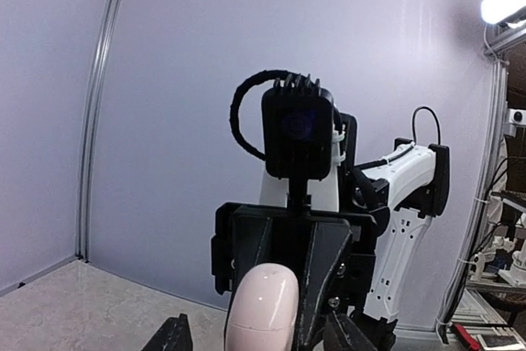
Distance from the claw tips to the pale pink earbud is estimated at 0.7 centimeters.
